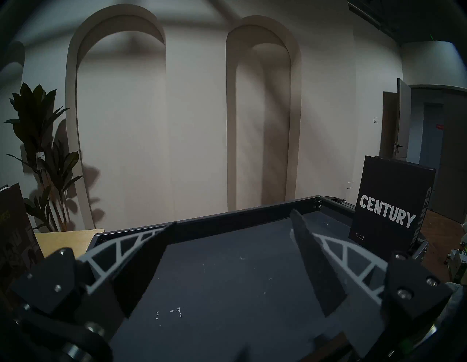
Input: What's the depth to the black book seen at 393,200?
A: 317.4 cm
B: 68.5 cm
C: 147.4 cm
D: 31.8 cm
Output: D
